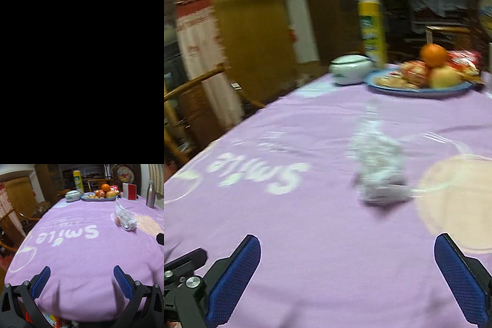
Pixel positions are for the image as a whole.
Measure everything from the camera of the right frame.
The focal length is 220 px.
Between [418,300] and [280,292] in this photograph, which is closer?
[418,300]

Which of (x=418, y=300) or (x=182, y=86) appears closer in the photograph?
(x=418, y=300)

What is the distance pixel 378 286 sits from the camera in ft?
0.493

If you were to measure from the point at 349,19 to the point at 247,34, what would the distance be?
120.7cm

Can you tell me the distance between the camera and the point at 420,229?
7.29 inches

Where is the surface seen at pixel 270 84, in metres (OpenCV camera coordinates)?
(-0.654, -0.886, 2.250)

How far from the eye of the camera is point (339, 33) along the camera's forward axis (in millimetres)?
2118

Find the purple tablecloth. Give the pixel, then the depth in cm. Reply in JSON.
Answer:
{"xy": [333, 288], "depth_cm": 15.8}

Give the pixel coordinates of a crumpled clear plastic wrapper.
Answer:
(379,169)

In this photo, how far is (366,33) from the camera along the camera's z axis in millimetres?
631

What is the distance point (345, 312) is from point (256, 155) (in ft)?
1.047

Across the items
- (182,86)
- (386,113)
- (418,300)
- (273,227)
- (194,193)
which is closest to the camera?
(418,300)

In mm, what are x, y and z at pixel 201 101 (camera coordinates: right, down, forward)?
(-700, -347, 1013)

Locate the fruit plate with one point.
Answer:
(421, 86)

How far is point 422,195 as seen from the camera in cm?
22.0

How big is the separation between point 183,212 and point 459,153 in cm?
43.1

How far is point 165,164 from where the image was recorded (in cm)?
322.7

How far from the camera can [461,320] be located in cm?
10.3

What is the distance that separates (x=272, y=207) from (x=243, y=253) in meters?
0.171

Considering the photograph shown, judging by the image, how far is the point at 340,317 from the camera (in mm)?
135
